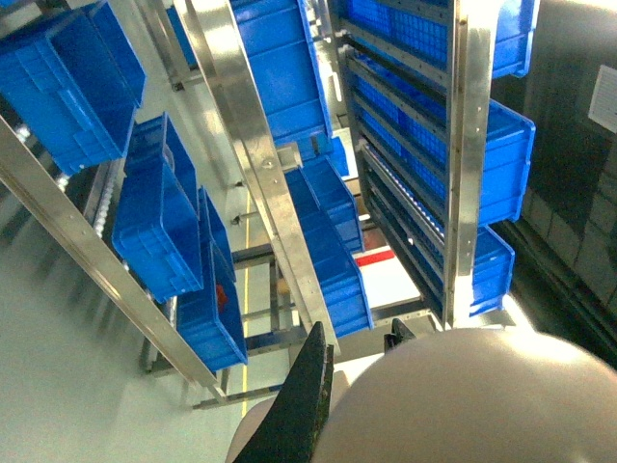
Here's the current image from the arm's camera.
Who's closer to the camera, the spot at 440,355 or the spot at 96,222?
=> The spot at 440,355.
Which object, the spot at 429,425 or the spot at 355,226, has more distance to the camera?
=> The spot at 355,226.
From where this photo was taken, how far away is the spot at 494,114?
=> 114.8cm.
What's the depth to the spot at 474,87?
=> 94.0cm.
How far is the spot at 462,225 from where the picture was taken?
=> 121.7cm.
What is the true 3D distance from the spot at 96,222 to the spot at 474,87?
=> 110.8cm.
